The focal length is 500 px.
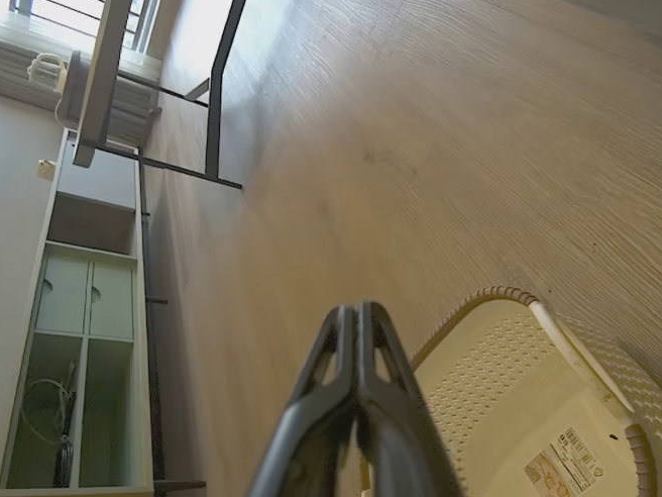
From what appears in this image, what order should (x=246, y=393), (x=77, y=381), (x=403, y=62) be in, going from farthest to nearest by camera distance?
(x=77, y=381)
(x=246, y=393)
(x=403, y=62)

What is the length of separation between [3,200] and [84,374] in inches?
54.98

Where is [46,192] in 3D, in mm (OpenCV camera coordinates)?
(-1486, -295, 2668)

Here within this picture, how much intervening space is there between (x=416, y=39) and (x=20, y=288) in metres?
1.96

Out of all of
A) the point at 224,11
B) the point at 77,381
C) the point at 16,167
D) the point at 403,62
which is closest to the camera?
the point at 403,62

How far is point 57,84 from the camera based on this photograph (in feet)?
9.93

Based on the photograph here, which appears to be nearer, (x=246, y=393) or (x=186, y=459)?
(x=246, y=393)

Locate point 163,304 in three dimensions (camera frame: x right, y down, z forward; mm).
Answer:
(-718, 242, 2206)

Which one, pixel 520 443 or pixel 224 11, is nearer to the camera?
pixel 520 443

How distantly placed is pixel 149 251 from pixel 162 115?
0.97m

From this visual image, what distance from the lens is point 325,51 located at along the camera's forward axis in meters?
1.23

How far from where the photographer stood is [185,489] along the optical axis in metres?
1.54

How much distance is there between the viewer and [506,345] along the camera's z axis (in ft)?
1.50

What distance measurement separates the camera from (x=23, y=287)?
2.12 metres

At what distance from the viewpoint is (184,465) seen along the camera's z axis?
1.60m

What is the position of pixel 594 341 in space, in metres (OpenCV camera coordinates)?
(0.216, 0.076, 0.400)

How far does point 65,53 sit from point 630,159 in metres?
3.55

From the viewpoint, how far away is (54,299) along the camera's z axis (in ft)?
5.44

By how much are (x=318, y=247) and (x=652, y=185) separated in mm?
689

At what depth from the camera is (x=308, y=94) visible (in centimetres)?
126.8

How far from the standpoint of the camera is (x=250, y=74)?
5.687 feet

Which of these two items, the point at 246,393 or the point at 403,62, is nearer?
the point at 403,62

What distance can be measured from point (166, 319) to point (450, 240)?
168.0cm
